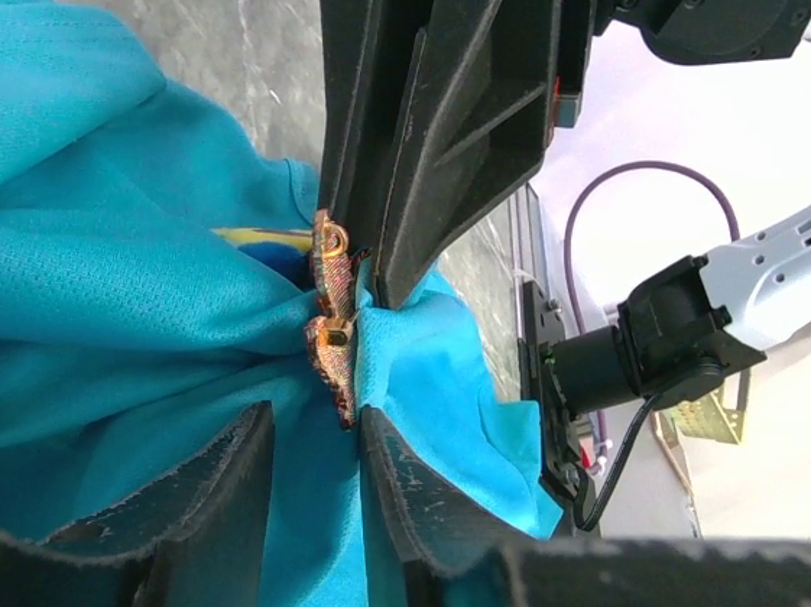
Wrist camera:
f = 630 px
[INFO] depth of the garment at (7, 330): 12.2 centimeters.
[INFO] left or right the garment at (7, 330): Left.
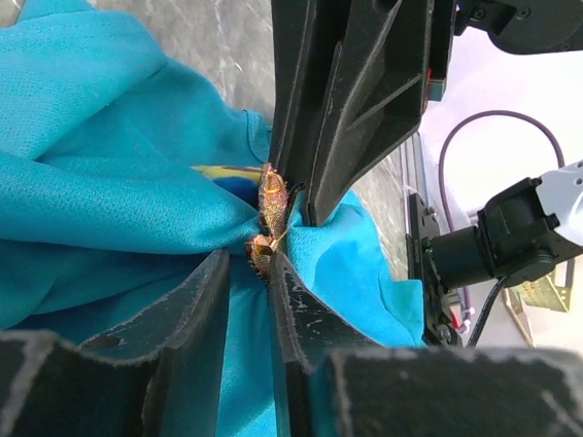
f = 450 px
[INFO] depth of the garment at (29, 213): 12.2 centimeters.
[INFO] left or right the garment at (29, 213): Left.
